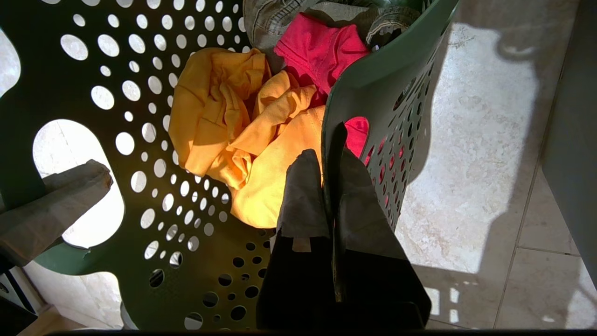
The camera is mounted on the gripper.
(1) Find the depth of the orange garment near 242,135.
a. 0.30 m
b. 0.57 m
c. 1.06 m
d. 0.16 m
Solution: a
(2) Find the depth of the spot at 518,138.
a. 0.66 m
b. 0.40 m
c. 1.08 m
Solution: b
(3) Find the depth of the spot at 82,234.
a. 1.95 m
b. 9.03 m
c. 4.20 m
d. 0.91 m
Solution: d
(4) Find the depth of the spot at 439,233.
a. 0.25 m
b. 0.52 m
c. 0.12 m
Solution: b
